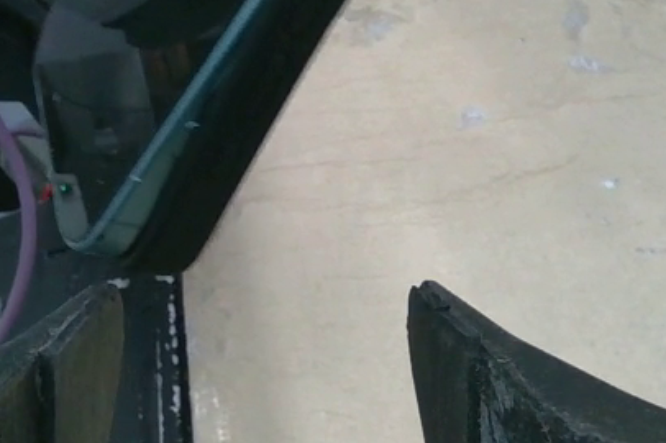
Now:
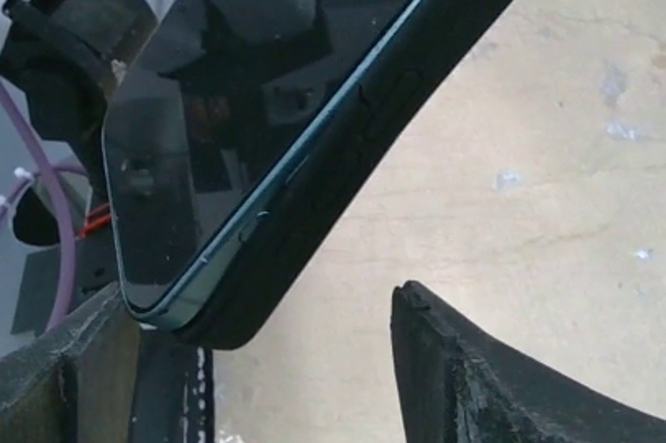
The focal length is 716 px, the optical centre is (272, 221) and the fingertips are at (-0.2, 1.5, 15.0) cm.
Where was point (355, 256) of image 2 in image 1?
[323, 203]
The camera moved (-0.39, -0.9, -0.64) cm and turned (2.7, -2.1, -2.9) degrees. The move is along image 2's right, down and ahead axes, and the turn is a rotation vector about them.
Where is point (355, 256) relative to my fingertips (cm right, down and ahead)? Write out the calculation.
Match in image 1: (323, 203)
Lens distortion: small
With the camera's turn undone = (323, 203) rotated by (-2.7, 2.1, 2.9) degrees = (349, 240)
Parallax in y = 240 − 256 = -16 px
Pixels from centre = 240 − 221 = 19 px
Depth = (focal length × move down − pixels from centre × move ahead) / parallax = (716 × (-0.9) − 19 × (-0.64)) / (-16) = (-644.4 − (-12.16)) / (-16) = -632.24 / (-16) = 39.5 cm
Right of the camera = (x − centre x) × depth / focal length = (355 − 272) × 39.5 / 716 = 4.6 cm
Down from the camera = (y − centre y) × depth / focal length = (256 − 221) × 39.5 / 716 = 1.9 cm
From the fingertips = (right, down, depth) − fingertips = (4.6, 1.9, 39.5) − (-0.2, 1.5, 15.0) = (4.8, 0.4, 24.5) cm
Between the fingers? no
